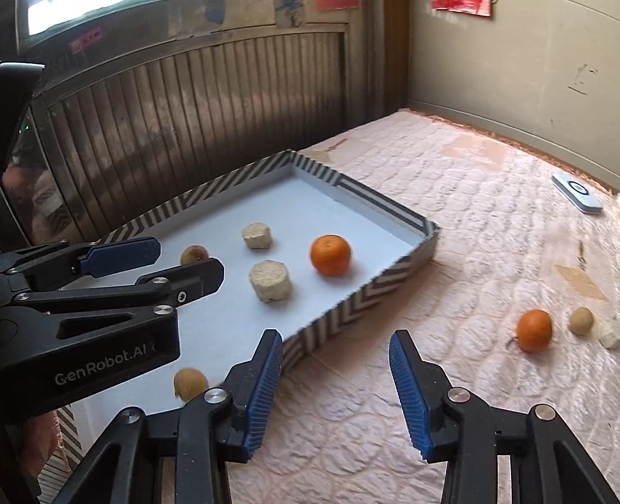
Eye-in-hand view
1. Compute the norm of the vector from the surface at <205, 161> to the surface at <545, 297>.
about 505 mm
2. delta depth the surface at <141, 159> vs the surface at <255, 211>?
about 50 mm
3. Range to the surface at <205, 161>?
about 467 mm
